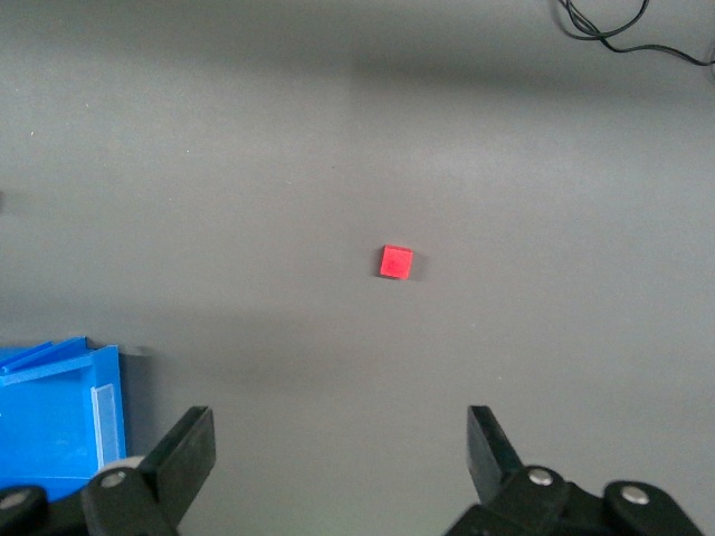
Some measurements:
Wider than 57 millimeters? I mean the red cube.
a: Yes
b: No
b

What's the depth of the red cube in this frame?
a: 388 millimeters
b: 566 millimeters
b

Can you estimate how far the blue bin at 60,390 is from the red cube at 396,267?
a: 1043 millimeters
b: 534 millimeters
b

